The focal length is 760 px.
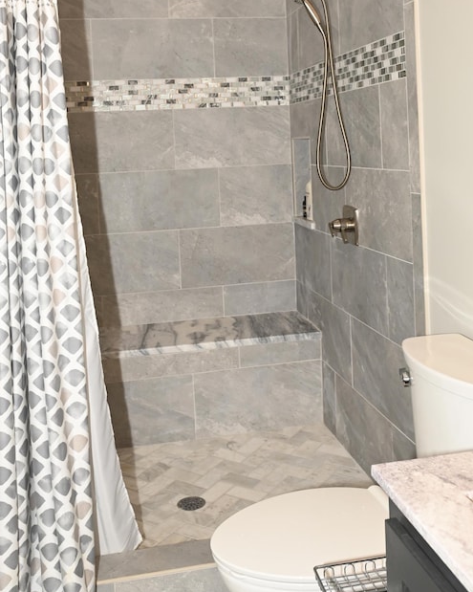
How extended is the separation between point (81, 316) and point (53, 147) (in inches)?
19.6

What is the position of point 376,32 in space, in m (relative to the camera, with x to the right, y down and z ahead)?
(0.50, -0.94, 2.71)

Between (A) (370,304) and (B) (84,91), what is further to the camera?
(B) (84,91)

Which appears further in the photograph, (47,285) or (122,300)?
(122,300)

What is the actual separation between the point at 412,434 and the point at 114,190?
2080mm

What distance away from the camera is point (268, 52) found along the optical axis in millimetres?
4003

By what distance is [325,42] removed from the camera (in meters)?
3.08

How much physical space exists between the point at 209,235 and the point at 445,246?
201 cm

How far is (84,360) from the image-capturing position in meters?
2.28

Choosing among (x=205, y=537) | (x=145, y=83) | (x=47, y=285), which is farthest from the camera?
(x=145, y=83)

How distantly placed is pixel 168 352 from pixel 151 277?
616 millimetres

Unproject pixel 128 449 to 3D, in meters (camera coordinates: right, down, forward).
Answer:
(-0.51, 0.72, 3.59)

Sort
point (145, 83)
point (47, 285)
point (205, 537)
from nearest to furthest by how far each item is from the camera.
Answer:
point (47, 285), point (205, 537), point (145, 83)

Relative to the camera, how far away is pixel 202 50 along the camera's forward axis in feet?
12.9

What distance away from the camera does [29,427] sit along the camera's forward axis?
2.25 m

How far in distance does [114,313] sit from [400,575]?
2979 millimetres

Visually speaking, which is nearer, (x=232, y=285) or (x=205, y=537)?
(x=205, y=537)

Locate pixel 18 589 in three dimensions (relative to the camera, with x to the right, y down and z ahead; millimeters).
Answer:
(-638, 859, 2225)

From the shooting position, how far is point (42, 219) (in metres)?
2.18

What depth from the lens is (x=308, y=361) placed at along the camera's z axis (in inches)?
146

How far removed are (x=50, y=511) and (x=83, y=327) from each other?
1.82 ft

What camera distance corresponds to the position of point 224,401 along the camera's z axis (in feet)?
12.0

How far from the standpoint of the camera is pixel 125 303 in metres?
4.05
